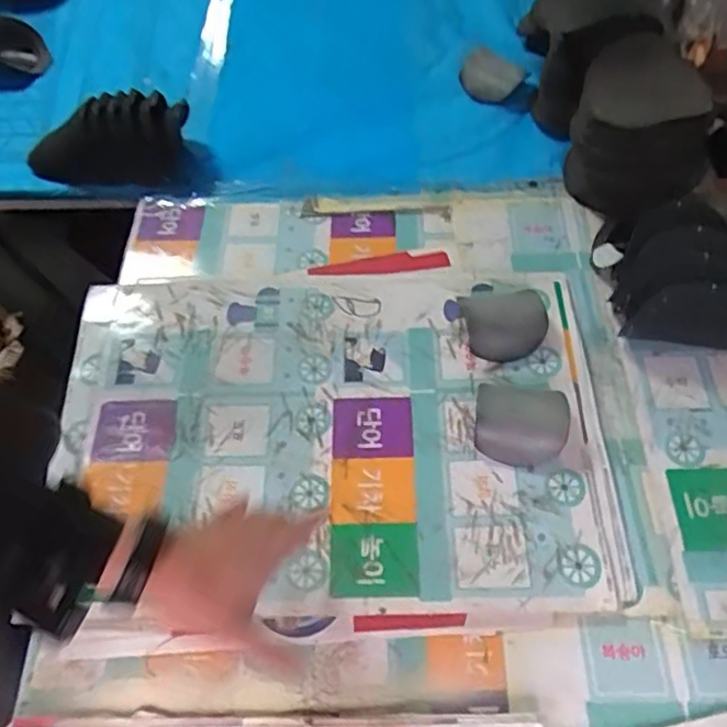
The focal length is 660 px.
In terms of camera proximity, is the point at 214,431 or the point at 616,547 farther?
the point at 214,431

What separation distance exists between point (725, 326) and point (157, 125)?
2.535 feet

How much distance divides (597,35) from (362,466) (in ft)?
2.024

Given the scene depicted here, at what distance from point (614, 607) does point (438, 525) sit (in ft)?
0.572

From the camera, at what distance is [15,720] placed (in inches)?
23.23

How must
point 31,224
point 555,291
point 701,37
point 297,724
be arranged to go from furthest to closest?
point 31,224
point 701,37
point 555,291
point 297,724

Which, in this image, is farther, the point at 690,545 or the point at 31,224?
the point at 31,224

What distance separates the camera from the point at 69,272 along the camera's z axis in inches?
63.11

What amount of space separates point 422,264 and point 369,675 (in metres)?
0.485

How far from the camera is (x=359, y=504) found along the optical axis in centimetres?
68.0

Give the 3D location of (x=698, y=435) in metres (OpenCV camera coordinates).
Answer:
(0.360, 0.077, 0.713)

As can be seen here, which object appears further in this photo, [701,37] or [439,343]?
[701,37]

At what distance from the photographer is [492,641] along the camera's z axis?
2.003ft

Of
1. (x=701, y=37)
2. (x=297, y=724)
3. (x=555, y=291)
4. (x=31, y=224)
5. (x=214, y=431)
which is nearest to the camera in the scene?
(x=297, y=724)

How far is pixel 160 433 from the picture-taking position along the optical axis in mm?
736

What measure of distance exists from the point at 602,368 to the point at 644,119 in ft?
0.937

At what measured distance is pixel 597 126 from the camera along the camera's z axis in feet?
2.548

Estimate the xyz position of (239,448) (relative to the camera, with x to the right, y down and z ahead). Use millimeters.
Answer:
(-133, 92, 717)

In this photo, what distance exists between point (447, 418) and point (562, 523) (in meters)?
0.161

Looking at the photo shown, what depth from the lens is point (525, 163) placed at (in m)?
0.932

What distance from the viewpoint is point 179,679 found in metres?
0.609

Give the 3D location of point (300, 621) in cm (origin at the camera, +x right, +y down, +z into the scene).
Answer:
(-5.9, 24.0, 61.8)

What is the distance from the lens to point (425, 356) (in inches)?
30.45
